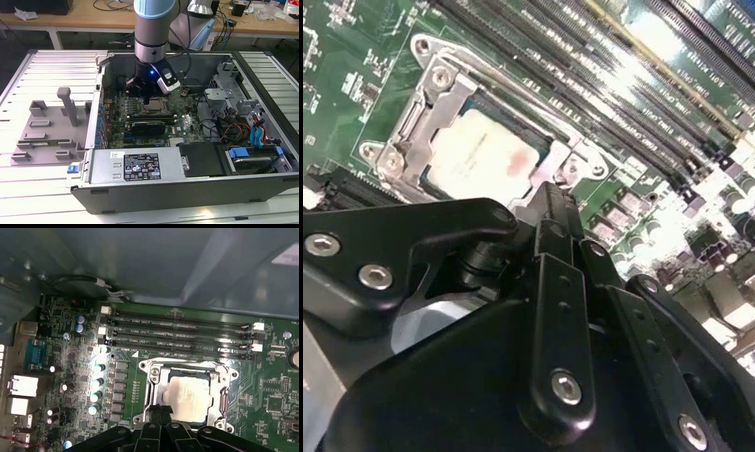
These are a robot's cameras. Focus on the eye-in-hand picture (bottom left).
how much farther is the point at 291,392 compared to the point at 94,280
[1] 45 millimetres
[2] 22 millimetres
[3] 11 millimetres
[1] 45 millimetres
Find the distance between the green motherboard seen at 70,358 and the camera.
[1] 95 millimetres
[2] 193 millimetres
[2] 193 millimetres
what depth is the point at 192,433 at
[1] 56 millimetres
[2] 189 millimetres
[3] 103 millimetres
[3] 103 millimetres
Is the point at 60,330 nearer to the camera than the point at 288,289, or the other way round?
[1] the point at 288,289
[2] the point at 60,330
[1] the point at 288,289
